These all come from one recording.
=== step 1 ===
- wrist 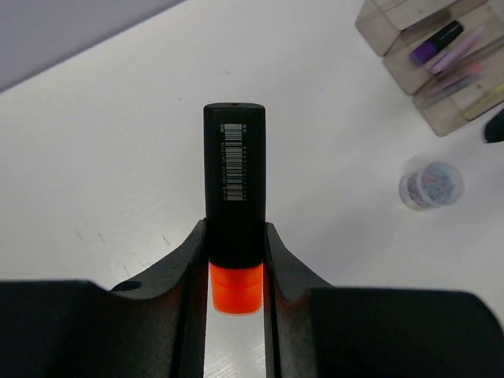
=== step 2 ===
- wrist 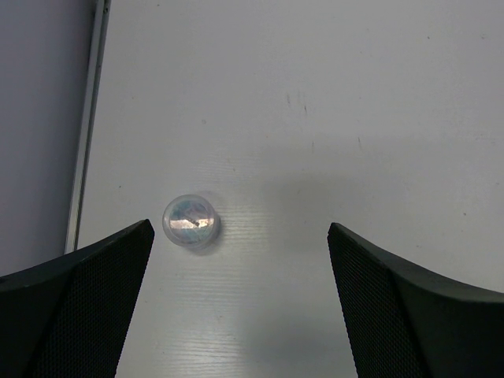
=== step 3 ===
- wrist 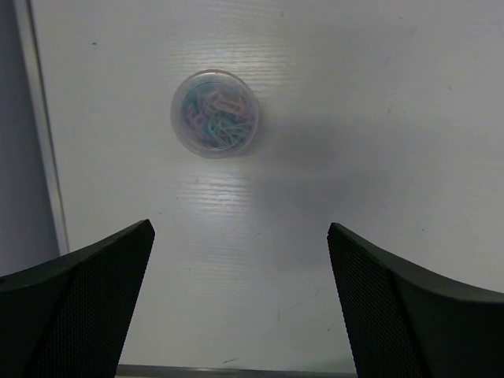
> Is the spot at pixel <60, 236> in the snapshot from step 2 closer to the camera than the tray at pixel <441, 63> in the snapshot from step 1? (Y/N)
Y
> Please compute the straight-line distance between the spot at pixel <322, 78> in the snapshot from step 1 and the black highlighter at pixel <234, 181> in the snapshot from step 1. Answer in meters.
0.409
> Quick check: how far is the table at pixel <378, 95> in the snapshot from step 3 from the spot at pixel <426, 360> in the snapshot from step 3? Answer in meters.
0.223
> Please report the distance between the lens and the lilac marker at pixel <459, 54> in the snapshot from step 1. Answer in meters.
0.487
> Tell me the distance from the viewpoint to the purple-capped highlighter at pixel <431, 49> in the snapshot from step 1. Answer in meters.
0.469
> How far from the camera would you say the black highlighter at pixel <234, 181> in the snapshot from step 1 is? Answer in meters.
0.123
